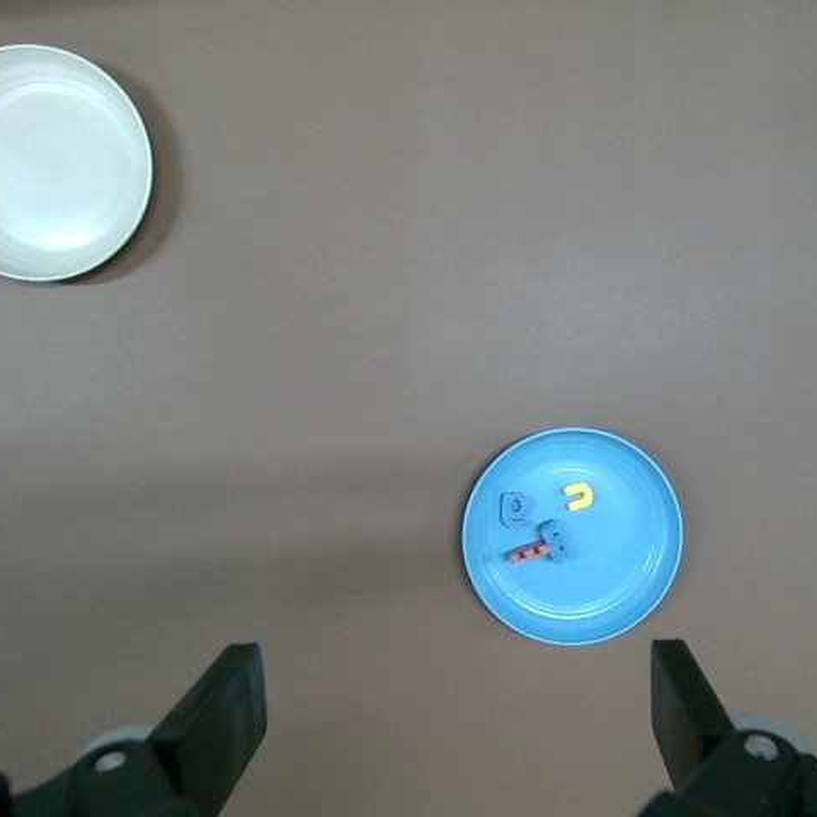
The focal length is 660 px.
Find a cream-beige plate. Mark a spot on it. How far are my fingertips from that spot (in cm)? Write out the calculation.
Where the fingertips would meet: at (459, 651), depth ≈ 16.4 cm
Cream-beige plate: at (50, 240), depth ≈ 58.3 cm
Ahead = object depth - fingertip depth = 58.3 - 16.4 = 41.9 cm
Right of the fingertips ≈ -39.4 cm
Down from the fingertips ≈ -21.2 cm
Distance = √(ahead² + right² + down²) = √(41.9² + (-39.4)² + (-21.2)²) = 61.3 cm
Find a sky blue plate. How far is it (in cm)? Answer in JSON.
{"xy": [611, 586], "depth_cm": 60.9}
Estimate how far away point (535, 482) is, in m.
0.60
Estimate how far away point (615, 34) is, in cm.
59.4
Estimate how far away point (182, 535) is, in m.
0.60
